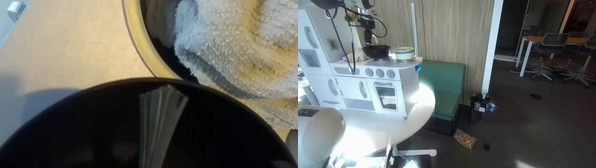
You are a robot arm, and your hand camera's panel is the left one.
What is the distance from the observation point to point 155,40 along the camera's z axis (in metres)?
0.290

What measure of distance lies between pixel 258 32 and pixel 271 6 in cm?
1.6

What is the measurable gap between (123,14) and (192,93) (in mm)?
102

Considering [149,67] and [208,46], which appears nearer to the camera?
[208,46]

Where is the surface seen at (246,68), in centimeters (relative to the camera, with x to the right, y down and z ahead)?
(5.6, -0.9, 24.3)

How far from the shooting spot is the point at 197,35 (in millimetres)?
242

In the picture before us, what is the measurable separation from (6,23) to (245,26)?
514mm

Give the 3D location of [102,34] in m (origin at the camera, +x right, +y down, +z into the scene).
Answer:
(-0.030, -0.032, 0.254)

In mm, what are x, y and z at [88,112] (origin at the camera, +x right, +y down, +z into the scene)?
(-26, 12, 168)

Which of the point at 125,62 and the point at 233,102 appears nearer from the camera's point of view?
the point at 233,102

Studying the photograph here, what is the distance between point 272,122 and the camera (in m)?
0.272

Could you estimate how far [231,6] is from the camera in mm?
235

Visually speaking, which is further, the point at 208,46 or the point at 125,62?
the point at 125,62

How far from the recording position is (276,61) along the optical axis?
245 millimetres

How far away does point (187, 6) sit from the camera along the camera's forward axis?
0.262 m

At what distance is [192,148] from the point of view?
8.16 inches

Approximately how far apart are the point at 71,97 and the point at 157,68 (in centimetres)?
11.7

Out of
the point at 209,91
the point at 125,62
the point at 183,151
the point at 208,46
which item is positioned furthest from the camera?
the point at 125,62

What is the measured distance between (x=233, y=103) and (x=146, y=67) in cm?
9.6

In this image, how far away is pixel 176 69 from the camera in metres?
0.275

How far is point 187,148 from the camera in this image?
20.8cm

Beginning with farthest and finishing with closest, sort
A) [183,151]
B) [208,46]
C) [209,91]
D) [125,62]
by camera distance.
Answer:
[125,62]
[208,46]
[183,151]
[209,91]

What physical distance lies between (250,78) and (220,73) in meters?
0.017
